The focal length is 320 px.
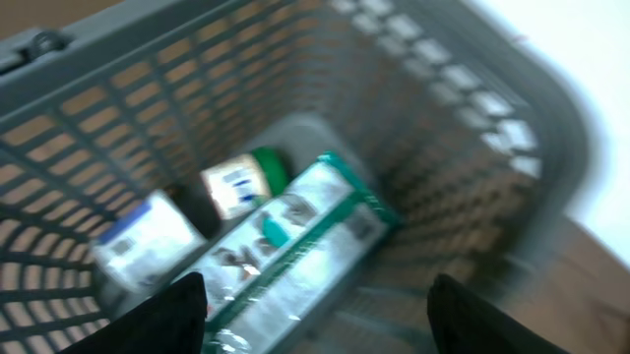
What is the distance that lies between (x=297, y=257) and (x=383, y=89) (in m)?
0.22

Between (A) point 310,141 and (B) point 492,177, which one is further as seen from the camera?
(A) point 310,141

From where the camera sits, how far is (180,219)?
332mm

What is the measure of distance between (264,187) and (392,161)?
169 mm

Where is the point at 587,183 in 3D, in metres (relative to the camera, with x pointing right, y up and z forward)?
(0.183, -0.004, 0.215)

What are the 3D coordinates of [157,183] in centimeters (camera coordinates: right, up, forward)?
(-17.8, -0.6, 35.4)

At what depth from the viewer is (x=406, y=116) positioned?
1.164ft

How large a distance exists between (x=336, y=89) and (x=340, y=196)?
0.14 metres

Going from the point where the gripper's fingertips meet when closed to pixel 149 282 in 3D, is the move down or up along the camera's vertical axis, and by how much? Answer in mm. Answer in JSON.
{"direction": "down", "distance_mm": 74}

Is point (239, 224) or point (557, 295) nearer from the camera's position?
point (239, 224)

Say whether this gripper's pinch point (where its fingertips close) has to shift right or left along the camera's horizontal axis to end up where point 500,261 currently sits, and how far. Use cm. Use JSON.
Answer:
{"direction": "right", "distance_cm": 11.3}

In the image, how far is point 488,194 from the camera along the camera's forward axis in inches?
11.28

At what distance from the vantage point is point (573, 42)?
1.317 ft

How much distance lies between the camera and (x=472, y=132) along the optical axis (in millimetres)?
302

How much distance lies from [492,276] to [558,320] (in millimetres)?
406

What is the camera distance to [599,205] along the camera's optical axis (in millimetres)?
500

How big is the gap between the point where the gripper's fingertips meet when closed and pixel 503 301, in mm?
140

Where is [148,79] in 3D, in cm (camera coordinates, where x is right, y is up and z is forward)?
(-13.0, 7.6, 24.5)

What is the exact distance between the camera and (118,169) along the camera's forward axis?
293 mm

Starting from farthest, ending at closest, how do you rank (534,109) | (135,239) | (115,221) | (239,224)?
(239,224)
(115,221)
(135,239)
(534,109)

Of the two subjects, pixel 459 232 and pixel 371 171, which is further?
pixel 371 171

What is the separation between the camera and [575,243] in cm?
52.3

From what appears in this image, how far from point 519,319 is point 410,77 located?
392 mm

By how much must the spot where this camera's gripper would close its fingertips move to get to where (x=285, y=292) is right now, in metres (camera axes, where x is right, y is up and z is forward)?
(-0.036, -0.103, 0.286)

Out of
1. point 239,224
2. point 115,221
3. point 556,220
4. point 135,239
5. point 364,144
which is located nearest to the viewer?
point 556,220

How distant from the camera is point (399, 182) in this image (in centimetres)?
43.1

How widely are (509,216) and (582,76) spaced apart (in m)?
0.32
